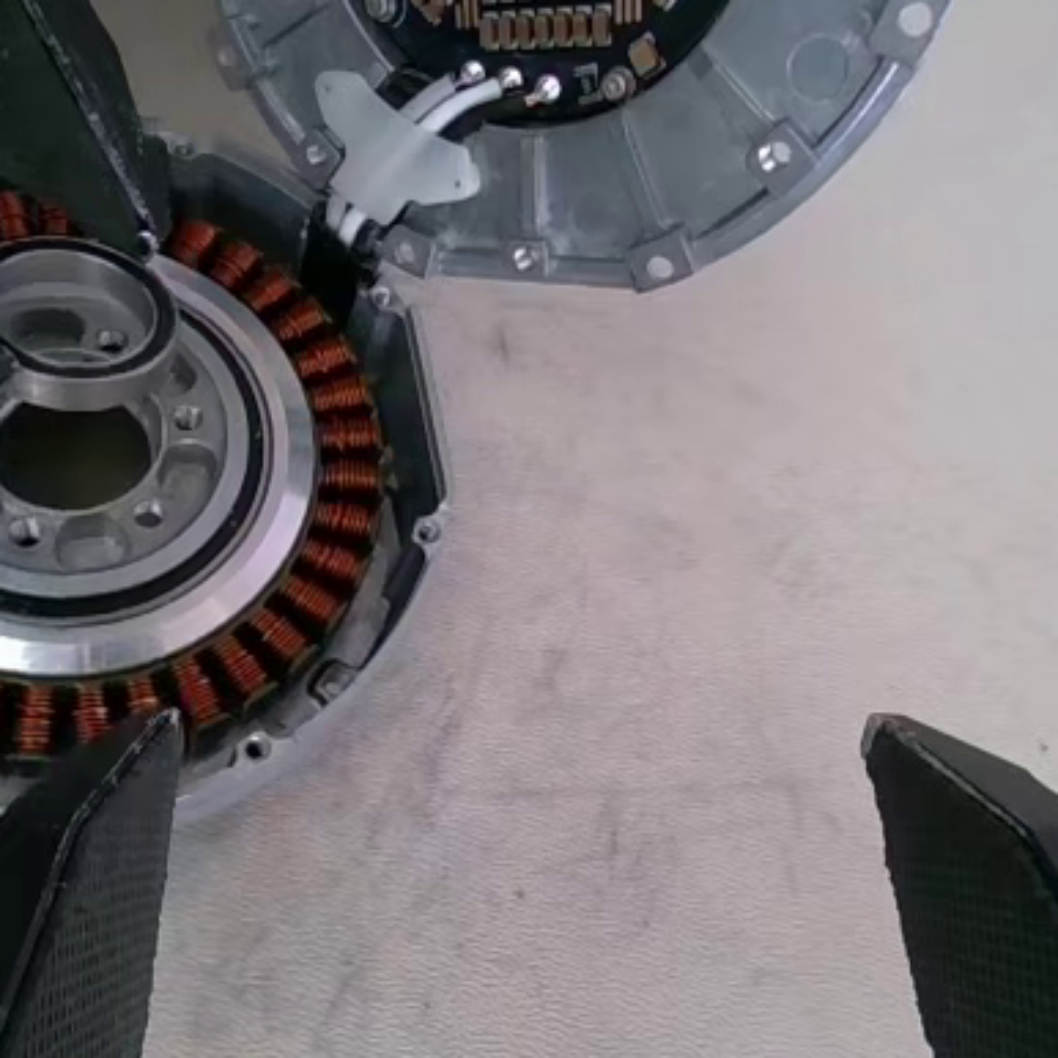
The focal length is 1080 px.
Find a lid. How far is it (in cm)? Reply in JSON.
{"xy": [705, 72], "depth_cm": 9.7}
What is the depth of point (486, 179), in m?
0.109
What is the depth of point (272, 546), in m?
0.114
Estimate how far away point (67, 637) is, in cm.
10.7
